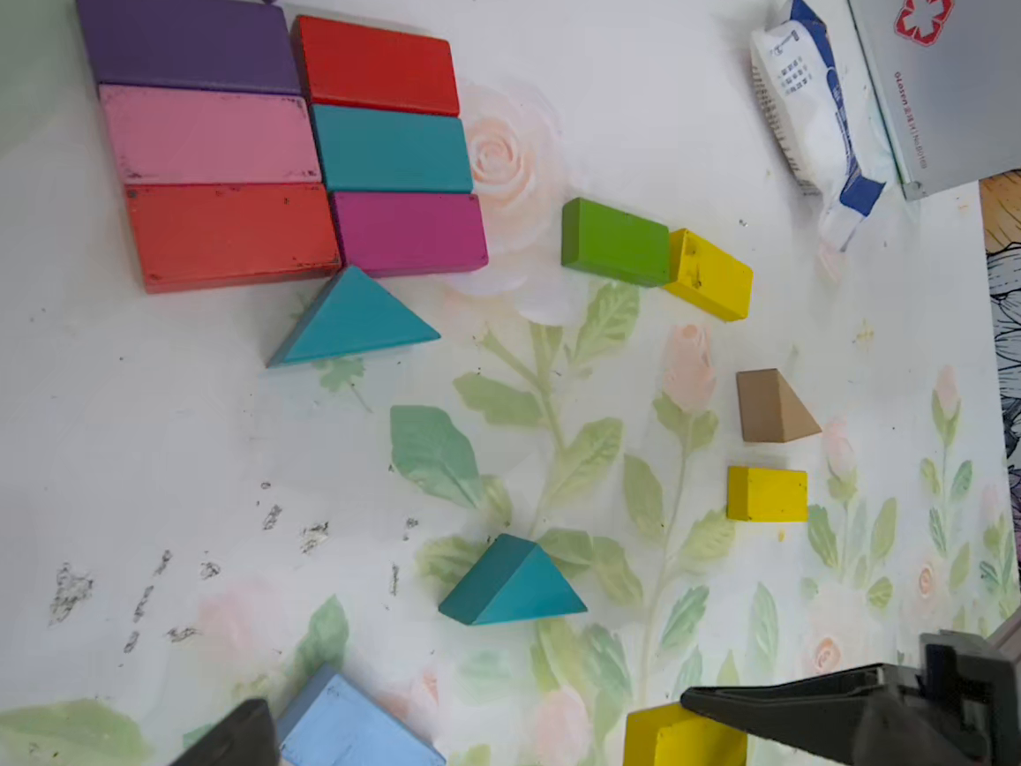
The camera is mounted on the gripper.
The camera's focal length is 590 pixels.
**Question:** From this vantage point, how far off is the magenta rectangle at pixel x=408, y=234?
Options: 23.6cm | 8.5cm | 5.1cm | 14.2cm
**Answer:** 23.6cm

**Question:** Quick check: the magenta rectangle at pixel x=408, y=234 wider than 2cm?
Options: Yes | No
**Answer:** Yes

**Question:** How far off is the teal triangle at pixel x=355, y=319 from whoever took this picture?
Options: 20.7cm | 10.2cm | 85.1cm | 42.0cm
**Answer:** 20.7cm

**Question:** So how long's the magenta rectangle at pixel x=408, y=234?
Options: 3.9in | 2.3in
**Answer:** 2.3in

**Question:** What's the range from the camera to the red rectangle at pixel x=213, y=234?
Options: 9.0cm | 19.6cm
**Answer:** 19.6cm

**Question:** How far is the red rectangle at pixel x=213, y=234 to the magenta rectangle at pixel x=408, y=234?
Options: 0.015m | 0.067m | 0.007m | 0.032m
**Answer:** 0.067m

